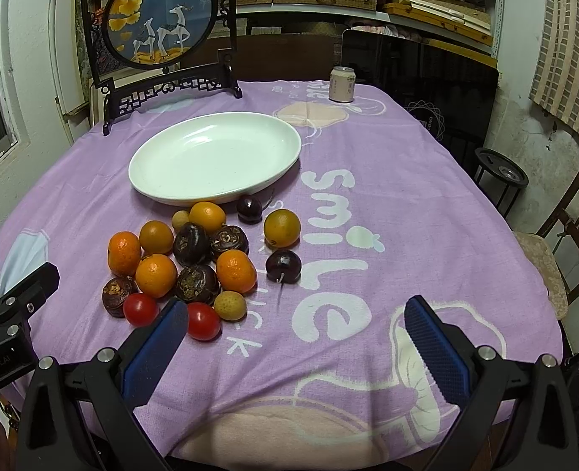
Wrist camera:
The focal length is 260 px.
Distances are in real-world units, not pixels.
Measured point to point, the point at (426, 126) and the point at (319, 159) are 1.210 m apart.
As far as I can tell, the point at (351, 216) is 0.291 m from the camera.
Along the camera's viewing axis, the point at (95, 119) is 1.159 m out.
Comparing the point at (426, 126) with the point at (448, 183), the nearer to the camera is the point at (448, 183).
Along the viewing axis, the point at (325, 225) lies beyond the point at (292, 411) by 0.135 m.
